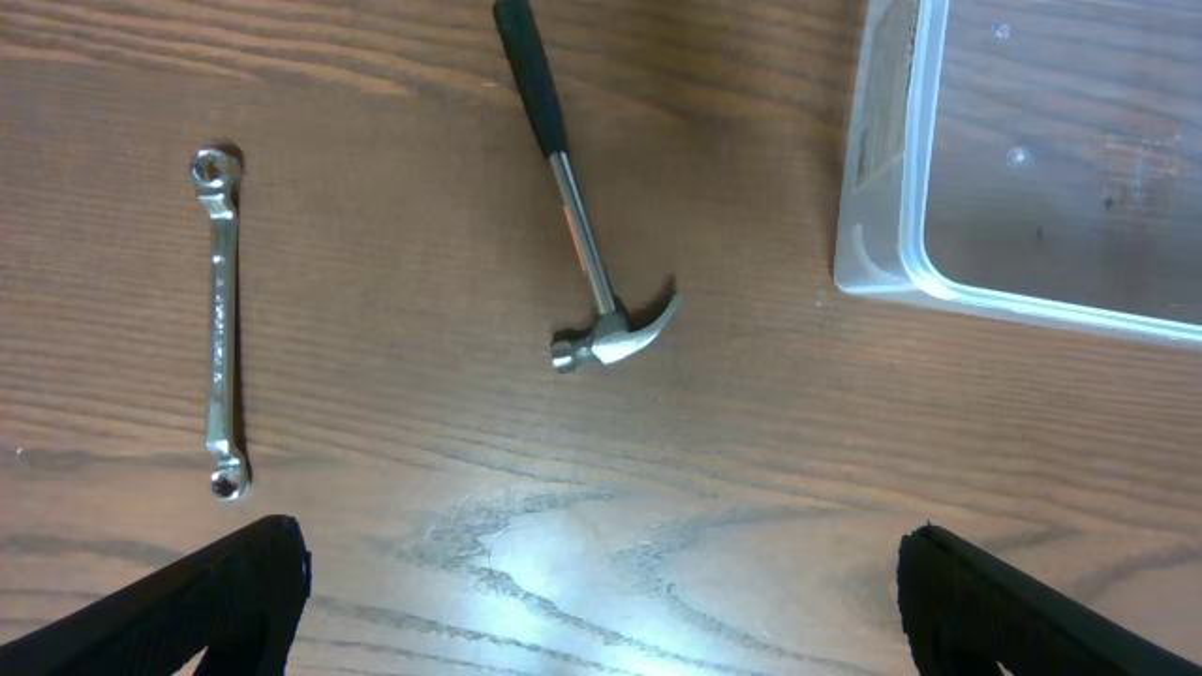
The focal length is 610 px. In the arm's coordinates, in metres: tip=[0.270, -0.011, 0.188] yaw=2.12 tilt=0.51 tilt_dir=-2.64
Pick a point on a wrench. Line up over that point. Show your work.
Wrench: pixel (215, 166)
Where the gripper would land: (590, 431)
Gap right in the image ≈ -0.183 m
Gap up in the image ≈ 0.126 m
Image right, in the arm's axes = (cos(yaw), sin(yaw)) = (cos(2.12), sin(2.12)) = (-0.522, 0.853)
Image up, in the arm's axes = (-sin(yaw), cos(yaw)) = (-0.853, -0.522)
Move = gap right * image right + gap up * image up = -0.183 * (-0.522, 0.853) + 0.126 * (-0.853, -0.522) = (-0.012, -0.222) m
New position = tip + move = (0.270, -0.011) + (-0.012, -0.222) = (0.258, -0.233) m
Length of the move = sqrt((-0.012)^2 + (-0.222)^2) = 0.222 m
Lined up before the move (within 0.02 m)? 0.222 >= 0.02, so no
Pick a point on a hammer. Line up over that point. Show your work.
Hammer: pixel (611, 340)
Where the gripper would land: (590, 431)
Gap right in the image ≈ 0.009 m
Gap up in the image ≈ 0.043 m
Image right, in the arm's axes = (cos(yaw), sin(yaw)) = (cos(2.12), sin(2.12)) = (-0.522, 0.853)
Image up, in the arm's axes = (-sin(yaw), cos(yaw)) = (-0.853, -0.522)
Move = gap right * image right + gap up * image up = 0.009 * (-0.522, 0.853) + 0.043 * (-0.853, -0.522) = (-0.041, -0.015) m
New position = tip + move = (0.270, -0.011) + (-0.041, -0.015) = (0.229, -0.026) m
Length of the move = sqrt((-0.041)^2 + (-0.015)^2) = 0.044 m
Lined up before the move (within 0.02 m)? 0.044 >= 0.02, so no
